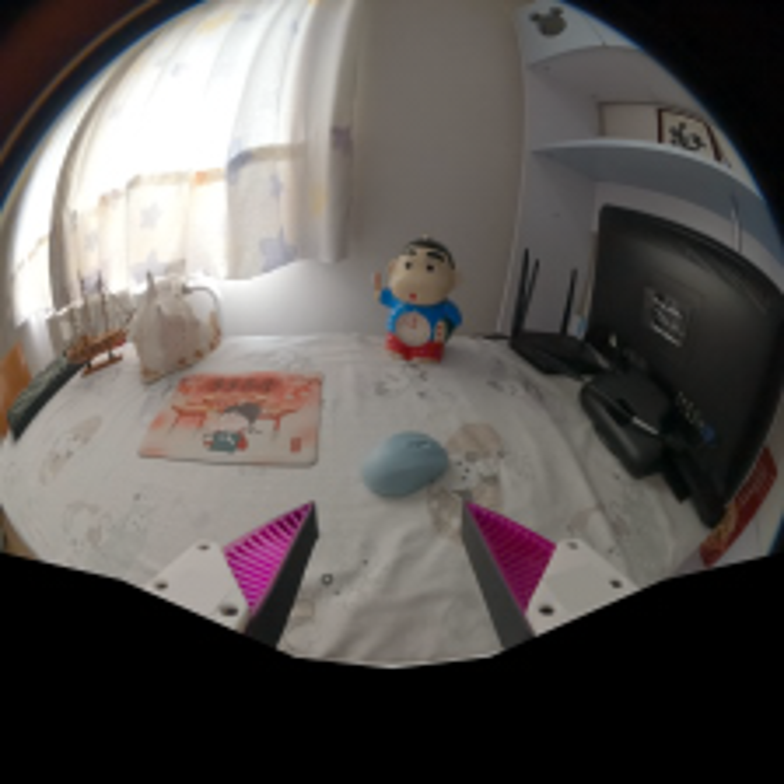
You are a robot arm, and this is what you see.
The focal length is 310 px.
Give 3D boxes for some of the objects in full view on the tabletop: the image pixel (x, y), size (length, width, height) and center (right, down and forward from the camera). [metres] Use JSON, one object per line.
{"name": "blue computer mouse", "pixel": [404, 463], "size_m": [0.090, 0.050, 0.036], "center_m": [0.015, 0.080, 0.322]}

